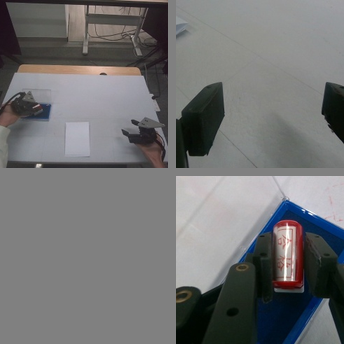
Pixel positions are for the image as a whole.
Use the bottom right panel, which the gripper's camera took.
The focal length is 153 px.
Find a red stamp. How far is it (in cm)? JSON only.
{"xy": [288, 254], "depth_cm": 10.3}
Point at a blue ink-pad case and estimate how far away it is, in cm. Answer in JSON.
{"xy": [335, 242], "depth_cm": 13.8}
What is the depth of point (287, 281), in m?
0.101
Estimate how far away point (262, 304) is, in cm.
13.7
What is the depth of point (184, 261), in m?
0.175
